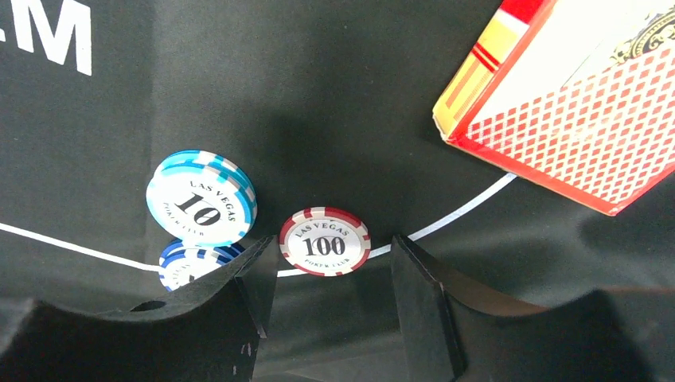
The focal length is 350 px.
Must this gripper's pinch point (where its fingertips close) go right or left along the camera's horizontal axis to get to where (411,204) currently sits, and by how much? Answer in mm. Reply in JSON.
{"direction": "right", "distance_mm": 31}

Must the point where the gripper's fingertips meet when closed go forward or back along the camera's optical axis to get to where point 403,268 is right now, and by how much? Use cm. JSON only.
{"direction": "back", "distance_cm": 3.6}

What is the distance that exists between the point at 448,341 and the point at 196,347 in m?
0.050

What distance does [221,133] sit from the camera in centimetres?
12.2

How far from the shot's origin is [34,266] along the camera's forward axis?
17.4 centimetres

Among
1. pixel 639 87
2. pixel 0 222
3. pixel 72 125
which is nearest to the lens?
pixel 639 87

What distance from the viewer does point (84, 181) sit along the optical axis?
5.44 inches

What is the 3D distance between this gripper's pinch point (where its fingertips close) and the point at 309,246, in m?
0.011

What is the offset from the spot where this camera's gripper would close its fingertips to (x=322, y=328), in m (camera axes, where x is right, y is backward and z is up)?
(-0.007, -0.040, -0.054)

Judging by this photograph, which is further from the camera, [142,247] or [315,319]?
[315,319]

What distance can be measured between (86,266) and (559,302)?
225mm

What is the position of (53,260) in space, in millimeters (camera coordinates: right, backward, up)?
(-142, -170, -33)

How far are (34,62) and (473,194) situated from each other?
0.157 m

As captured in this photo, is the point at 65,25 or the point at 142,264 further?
the point at 142,264

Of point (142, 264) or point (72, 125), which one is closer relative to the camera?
point (72, 125)

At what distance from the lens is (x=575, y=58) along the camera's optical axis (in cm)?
8.1

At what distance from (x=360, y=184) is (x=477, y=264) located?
6.8cm

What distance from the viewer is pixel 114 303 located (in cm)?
19.0

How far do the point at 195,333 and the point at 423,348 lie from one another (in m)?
0.056

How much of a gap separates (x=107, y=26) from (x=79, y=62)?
0.017 meters

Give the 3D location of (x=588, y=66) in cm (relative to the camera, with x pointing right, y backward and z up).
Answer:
(6.0, -8.2, 3.1)

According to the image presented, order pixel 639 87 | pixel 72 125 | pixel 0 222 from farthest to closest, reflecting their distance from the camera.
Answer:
pixel 0 222
pixel 72 125
pixel 639 87

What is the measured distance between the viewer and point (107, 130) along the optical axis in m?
0.123

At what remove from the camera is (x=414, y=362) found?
0.339ft

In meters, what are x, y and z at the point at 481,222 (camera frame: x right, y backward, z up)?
(0.059, -0.142, -0.011)

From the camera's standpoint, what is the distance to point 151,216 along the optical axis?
149 millimetres

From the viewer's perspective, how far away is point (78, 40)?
10.4 cm
